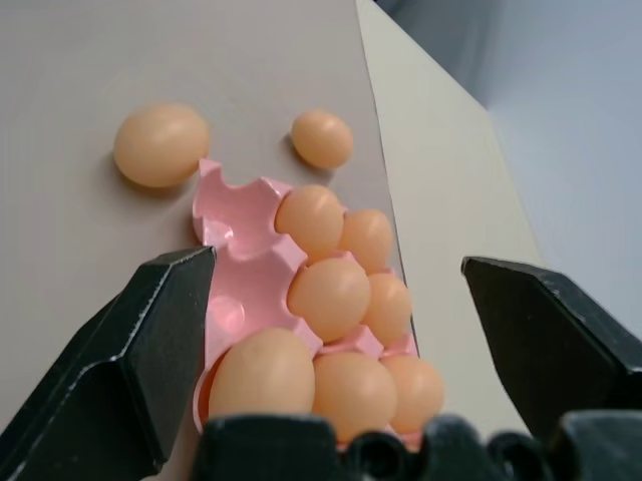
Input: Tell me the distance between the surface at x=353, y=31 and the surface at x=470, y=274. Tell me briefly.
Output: Best guess: 50.2 cm.
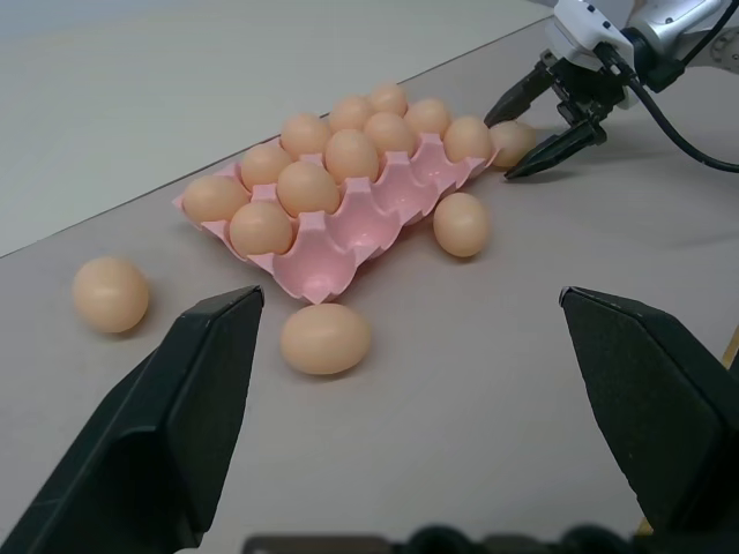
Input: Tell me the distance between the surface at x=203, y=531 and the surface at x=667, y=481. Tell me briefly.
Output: Best guess: 7.2 cm.
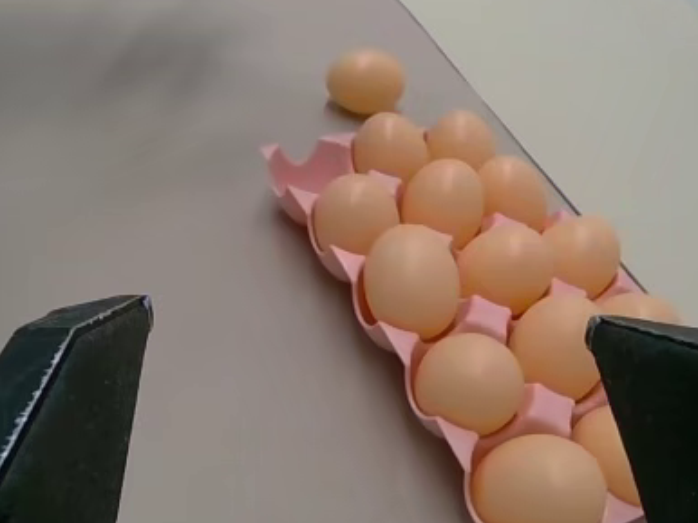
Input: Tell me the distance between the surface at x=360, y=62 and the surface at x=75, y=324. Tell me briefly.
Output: Best guess: 38.7 cm.
